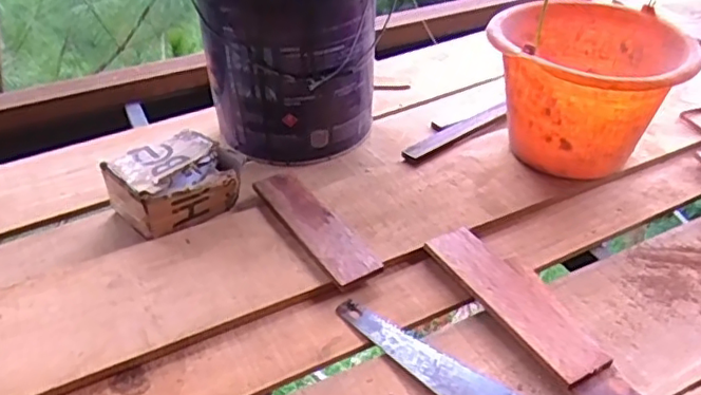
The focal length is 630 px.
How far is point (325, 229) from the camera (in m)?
0.87
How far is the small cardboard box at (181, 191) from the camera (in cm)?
90.3
